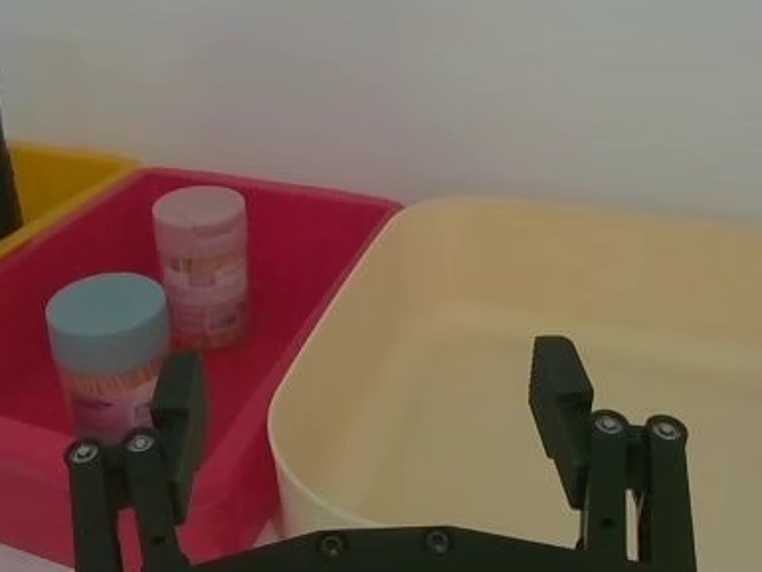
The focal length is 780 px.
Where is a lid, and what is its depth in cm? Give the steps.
Position in the image: (107, 319)
Edge pixels: (50, 330), (167, 315)
Apparent size = sqrt((167 - 50)^2 + (330 - 315)^2) = 118 px
Physical size ≈ 4.6 cm
Depth = focal length * physical size / apparent size = 780 * 4.6 / 118 = 30.4 cm
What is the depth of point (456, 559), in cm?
11.1
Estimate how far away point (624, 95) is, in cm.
44.4
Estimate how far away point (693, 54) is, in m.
0.42
